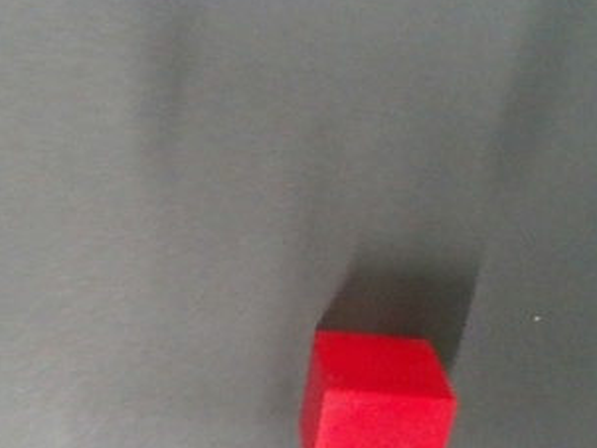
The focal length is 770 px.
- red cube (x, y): (378, 419)
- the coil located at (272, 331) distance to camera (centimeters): can't see any coil
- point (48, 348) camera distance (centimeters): 22.3
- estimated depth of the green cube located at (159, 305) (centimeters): no green cube in this image
